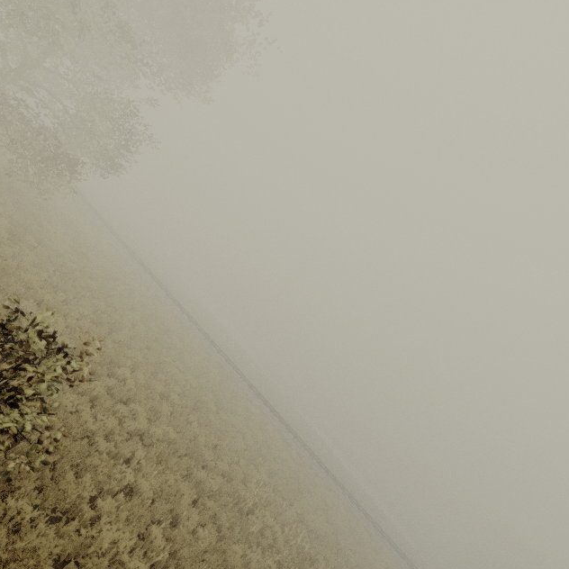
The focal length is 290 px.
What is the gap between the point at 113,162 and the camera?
59.6 feet

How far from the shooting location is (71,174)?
1553 centimetres

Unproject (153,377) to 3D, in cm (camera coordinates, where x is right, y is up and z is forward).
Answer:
(-590, -419, 1293)

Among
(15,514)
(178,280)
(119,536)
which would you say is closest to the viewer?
(15,514)

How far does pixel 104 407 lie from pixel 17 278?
552cm

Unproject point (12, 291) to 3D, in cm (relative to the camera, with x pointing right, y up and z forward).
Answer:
(-824, -21, 869)

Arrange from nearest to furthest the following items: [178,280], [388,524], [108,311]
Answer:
[108,311] < [388,524] < [178,280]

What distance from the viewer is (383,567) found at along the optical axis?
20.1 metres

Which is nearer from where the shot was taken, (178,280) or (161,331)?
(161,331)

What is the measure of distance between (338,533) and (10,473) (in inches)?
750

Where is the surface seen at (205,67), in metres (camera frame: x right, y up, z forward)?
(-4.84, 13.29, 17.59)

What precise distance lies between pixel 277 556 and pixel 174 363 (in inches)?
409

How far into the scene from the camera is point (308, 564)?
10947 mm

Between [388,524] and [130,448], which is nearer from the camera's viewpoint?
[130,448]

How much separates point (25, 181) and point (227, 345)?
96.4ft

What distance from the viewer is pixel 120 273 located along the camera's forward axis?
21028 millimetres

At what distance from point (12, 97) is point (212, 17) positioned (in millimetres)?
11787

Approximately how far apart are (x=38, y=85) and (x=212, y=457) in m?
21.5

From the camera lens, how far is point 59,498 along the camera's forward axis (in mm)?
5296

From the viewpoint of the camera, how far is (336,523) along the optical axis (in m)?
18.0

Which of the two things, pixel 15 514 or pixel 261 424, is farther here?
pixel 261 424
